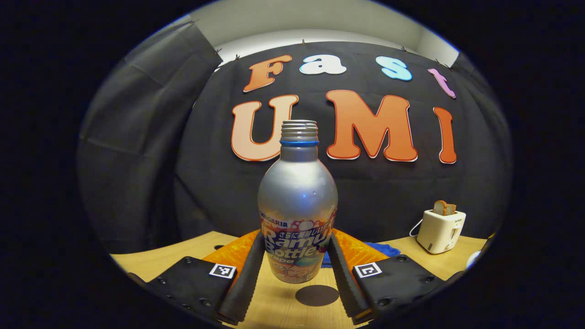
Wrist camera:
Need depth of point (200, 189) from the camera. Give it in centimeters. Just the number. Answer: 51.0
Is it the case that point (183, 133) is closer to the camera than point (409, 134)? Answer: No
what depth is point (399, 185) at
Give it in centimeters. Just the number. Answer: 39.3
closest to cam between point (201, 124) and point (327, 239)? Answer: point (327, 239)
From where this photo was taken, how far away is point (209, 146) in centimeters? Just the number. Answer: 55.3
